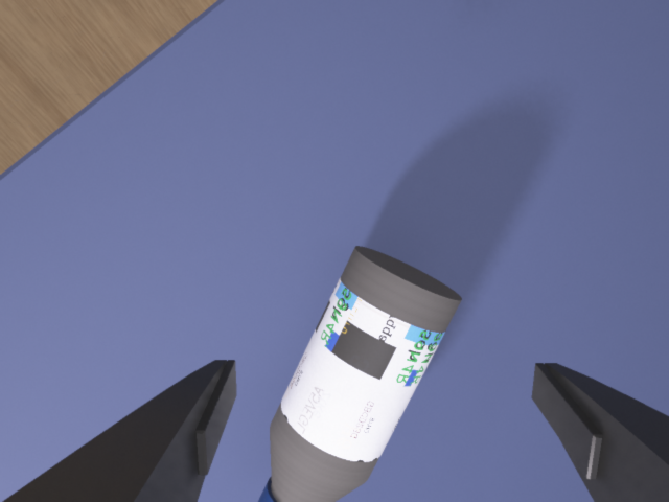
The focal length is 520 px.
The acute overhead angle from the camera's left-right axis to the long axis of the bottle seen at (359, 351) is 65°.
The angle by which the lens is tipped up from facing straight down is 18°.
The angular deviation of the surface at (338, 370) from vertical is 49°.
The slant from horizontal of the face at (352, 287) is 67°.
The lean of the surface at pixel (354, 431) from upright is 88°.
